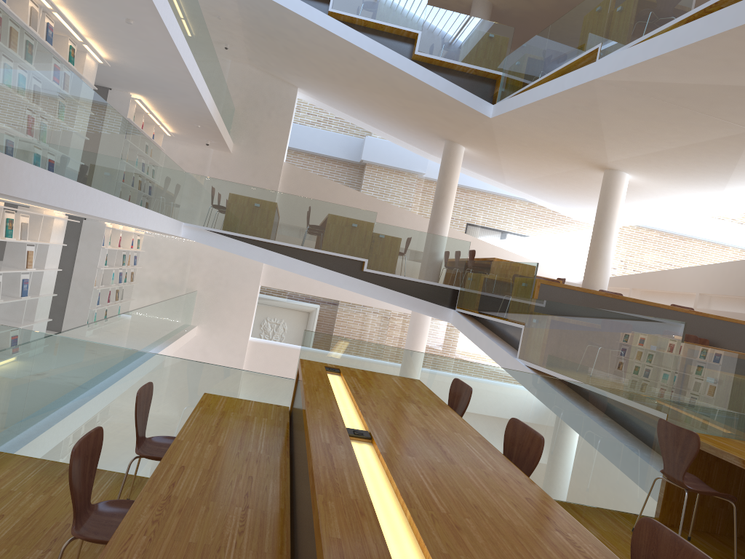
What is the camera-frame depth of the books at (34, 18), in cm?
632.9
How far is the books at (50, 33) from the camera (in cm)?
674.6
